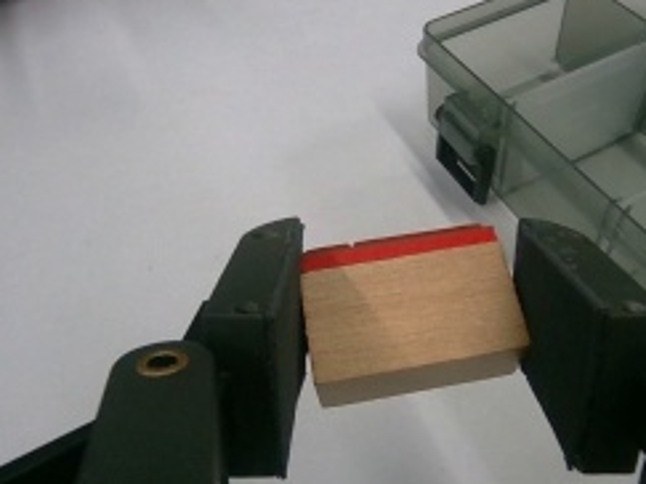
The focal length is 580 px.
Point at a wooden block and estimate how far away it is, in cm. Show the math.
Location: (410, 299)
Opposite edges: (308, 330), (515, 295)
Size in the image = √((515 - 308)² + (330 - 295)²) = 210 px
Real size ≈ 3.5 cm
Depth = focal length × real size / size in the image = 580 × 3.5 / 210 = 9.7 cm
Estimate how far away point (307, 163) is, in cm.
22.3
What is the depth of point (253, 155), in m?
0.228
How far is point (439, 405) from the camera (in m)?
0.164
